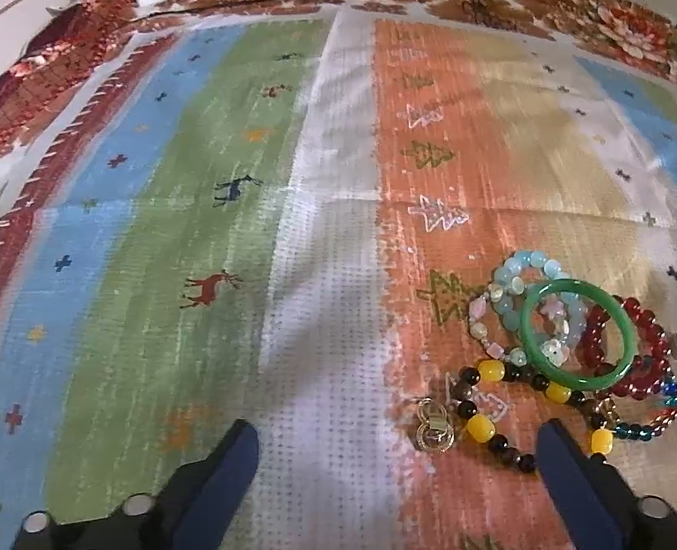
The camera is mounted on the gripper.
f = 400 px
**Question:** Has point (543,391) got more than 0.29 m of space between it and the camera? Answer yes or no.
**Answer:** No

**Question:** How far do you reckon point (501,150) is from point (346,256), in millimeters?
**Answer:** I'd say 179 mm.

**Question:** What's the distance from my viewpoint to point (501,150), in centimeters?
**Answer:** Estimated at 31.3 cm.

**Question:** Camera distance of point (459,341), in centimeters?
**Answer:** It's 20.7 cm away.

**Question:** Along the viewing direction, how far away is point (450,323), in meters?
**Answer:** The depth is 0.213 m.

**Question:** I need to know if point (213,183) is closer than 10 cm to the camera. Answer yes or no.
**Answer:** No

